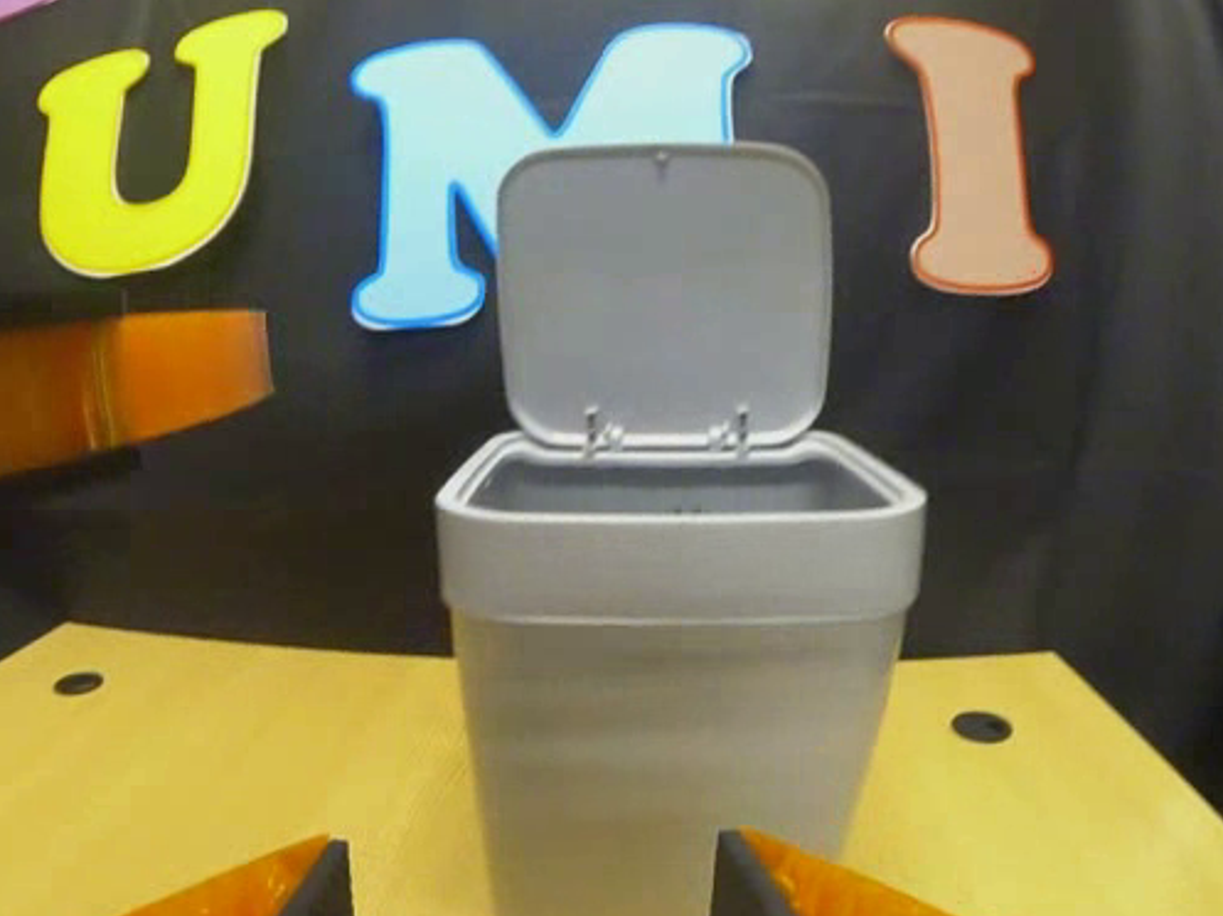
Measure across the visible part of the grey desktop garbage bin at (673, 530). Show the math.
True size ~ 17.3 cm
Edges: (441, 554), (919, 554)
Size in pixels = 919 - 441 = 478 px
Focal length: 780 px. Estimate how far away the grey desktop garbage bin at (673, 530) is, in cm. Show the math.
Distance from the camera = focal length * true size / size in pixels = 780 * 17.3 / 478 = 28.2 cm
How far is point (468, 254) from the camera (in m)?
0.618
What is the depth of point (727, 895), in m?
0.134
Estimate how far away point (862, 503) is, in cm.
33.2
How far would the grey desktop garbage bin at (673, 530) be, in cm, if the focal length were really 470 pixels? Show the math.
Distance from the camera = focal length * true size / size in pixels = 470 * 17.3 / 478 = 17.0 cm
